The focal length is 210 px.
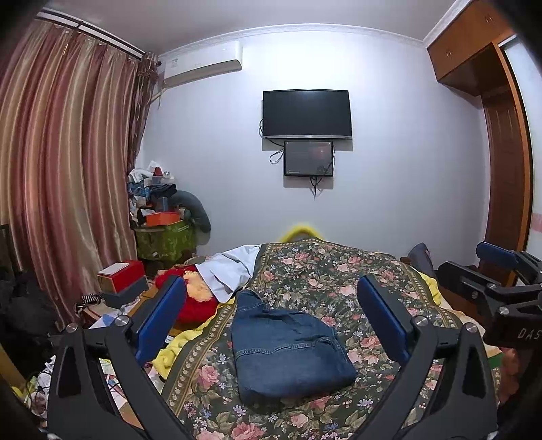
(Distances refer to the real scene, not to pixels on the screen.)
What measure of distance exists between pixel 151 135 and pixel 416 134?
8.741 feet

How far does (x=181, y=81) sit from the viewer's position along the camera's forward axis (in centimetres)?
170.7

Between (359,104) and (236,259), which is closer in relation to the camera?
(236,259)

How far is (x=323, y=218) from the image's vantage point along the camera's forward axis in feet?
5.734

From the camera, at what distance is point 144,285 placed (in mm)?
1005

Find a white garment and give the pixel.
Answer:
[230,271]

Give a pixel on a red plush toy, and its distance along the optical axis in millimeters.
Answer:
(193,301), 642 millimeters

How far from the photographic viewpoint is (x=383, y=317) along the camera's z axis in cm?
7.9

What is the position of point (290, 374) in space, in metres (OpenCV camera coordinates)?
(0.036, 0.299, 0.315)

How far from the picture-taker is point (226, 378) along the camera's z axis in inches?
13.60

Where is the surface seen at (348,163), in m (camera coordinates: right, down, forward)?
(0.642, -0.451, 1.626)

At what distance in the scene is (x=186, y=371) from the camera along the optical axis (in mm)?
341

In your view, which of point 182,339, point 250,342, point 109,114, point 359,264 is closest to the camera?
point 250,342

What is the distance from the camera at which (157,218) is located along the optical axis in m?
1.436

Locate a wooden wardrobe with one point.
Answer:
(505,152)

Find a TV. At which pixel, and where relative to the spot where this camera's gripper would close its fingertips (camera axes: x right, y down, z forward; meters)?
[307,113], offset (0.291, -0.891, 1.421)

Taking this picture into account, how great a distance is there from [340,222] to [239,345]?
1507mm

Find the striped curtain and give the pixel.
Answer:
(61, 169)

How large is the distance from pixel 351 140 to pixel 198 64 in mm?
1622

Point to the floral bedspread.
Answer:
(339,274)

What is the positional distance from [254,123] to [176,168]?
2.891 feet

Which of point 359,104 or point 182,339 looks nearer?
point 182,339

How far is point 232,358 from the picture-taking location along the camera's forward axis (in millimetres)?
403
